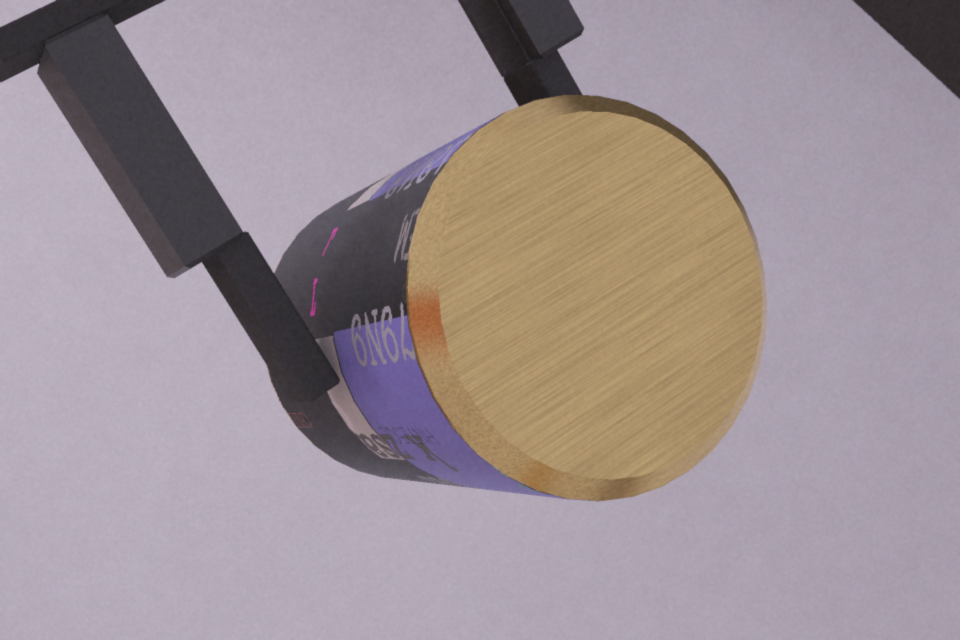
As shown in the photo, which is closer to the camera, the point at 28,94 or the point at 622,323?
the point at 622,323

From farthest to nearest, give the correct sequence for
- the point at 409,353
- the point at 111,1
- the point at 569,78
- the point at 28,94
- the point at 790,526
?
the point at 28,94 > the point at 790,526 > the point at 569,78 > the point at 111,1 > the point at 409,353

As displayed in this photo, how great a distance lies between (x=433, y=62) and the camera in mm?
691

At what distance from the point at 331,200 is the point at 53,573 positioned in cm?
23.1

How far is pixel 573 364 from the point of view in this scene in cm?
22.0

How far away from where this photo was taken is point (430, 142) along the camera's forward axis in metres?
0.674

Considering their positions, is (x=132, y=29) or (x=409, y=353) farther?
(x=132, y=29)

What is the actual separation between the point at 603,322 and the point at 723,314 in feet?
0.084

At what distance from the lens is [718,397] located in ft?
0.760

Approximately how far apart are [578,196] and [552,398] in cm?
3.6

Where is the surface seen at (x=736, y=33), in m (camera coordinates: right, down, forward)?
(0.143, -0.159, 0.697)

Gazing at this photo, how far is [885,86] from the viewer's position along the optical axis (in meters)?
0.686

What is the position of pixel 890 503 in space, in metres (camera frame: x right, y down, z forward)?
(0.198, 0.089, 0.605)

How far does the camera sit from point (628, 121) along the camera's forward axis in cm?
22.8

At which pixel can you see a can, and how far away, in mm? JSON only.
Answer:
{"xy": [534, 307], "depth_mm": 218}

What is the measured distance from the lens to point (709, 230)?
234 mm

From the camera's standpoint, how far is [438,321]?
0.691 feet

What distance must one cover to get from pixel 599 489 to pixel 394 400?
0.041 meters
